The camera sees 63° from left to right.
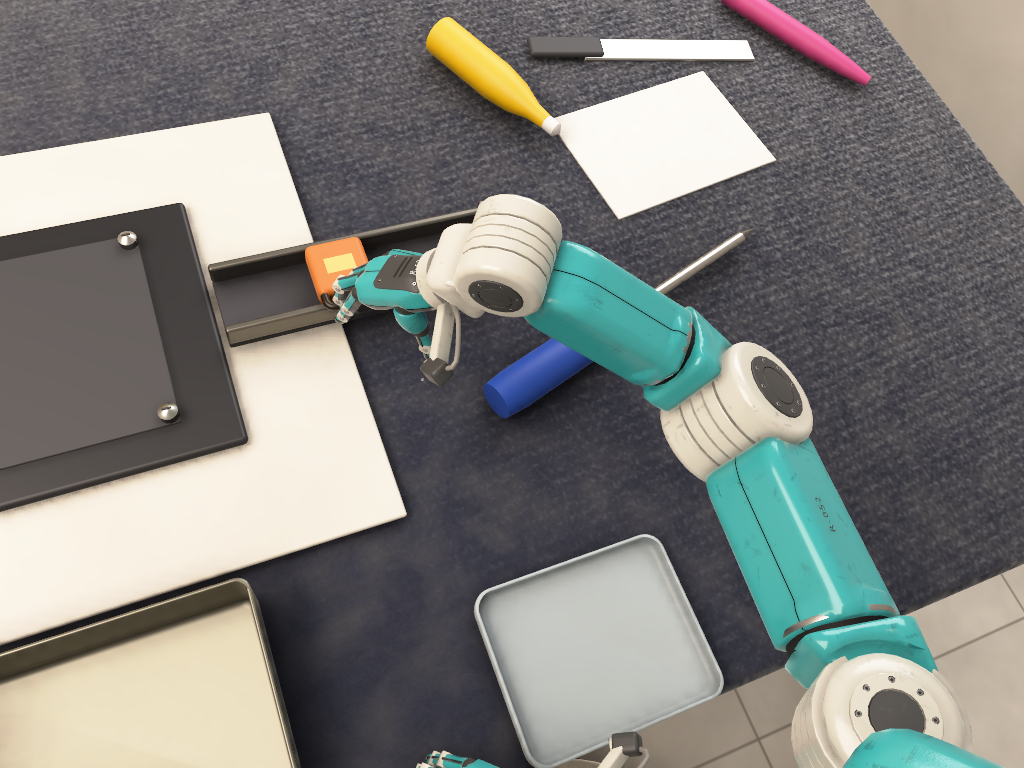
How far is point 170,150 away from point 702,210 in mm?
552

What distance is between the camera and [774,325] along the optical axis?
2.798 feet

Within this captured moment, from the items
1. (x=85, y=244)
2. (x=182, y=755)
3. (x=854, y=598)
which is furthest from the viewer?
(x=85, y=244)

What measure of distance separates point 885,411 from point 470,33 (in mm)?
596

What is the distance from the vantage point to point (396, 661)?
0.650 metres

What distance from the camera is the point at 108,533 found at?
652 mm

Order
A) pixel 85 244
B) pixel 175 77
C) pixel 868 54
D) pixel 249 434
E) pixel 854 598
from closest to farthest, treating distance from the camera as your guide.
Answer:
pixel 854 598 → pixel 249 434 → pixel 85 244 → pixel 175 77 → pixel 868 54

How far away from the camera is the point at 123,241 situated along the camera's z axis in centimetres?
74.9

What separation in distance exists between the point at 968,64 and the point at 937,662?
4.409ft

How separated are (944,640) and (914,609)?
920mm

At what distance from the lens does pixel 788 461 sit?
1.779 ft

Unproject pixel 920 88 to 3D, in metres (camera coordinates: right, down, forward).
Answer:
(0.515, -0.373, 1.058)

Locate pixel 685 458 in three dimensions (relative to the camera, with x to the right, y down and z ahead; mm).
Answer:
(122, 52, 587)

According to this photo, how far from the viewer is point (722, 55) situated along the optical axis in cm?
102.3

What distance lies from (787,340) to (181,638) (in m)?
0.616

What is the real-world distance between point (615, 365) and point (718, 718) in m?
1.029

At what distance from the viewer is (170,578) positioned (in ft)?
2.111

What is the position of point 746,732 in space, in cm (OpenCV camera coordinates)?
(38.8, 57.6, 138.6)

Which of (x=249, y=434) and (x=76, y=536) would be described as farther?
(x=249, y=434)

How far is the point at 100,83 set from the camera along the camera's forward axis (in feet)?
2.843

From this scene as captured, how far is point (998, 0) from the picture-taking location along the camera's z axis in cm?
182.7

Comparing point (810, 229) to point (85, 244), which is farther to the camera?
point (810, 229)

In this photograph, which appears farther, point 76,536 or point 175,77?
point 175,77
